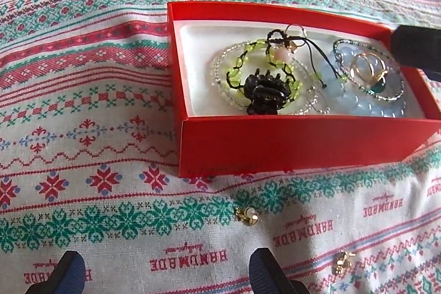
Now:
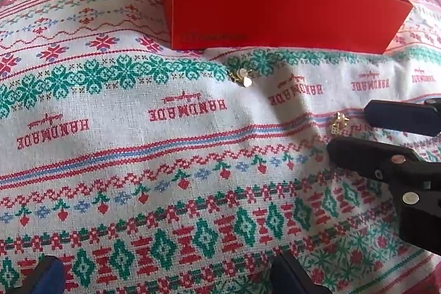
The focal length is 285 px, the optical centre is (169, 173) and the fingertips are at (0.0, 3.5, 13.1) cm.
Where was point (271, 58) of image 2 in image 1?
[282, 194]
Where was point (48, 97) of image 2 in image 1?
[50, 244]
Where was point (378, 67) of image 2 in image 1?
[395, 186]
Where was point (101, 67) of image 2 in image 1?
[102, 216]
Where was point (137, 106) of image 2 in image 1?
[139, 256]
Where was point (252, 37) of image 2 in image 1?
[265, 164]
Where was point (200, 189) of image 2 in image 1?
out of view
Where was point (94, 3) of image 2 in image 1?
[96, 112]
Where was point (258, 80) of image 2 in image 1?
[266, 217]
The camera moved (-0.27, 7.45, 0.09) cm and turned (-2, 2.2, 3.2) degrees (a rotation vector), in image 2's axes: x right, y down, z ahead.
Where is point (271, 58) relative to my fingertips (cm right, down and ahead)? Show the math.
Match in image 1: (282, 194)
Lens distortion: too large to triangulate
Depth by eye ~ 15.8 cm
Right of the camera ~ 6.3 cm
Down from the camera ~ -7.1 cm
Offset = (right, down, depth) - fingertips = (6.3, -7.1, 15.8) - (0.0, 3.5, 13.1) = (6.3, -10.6, 2.7) cm
Would the fingertips close on that exact spot? no
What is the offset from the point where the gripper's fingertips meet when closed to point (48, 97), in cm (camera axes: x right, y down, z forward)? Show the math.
Match in image 1: (50, 244)
Lens distortion: too large to triangulate
Depth by eye ~ 13.5 cm
Right of the camera ~ -6.3 cm
Down from the camera ~ -3.9 cm
Offset = (right, down, depth) - fingertips = (-6.3, -3.9, 13.5) - (0.0, 3.5, 13.1) = (-6.3, -7.4, 0.4) cm
Would the fingertips close on that exact spot? no
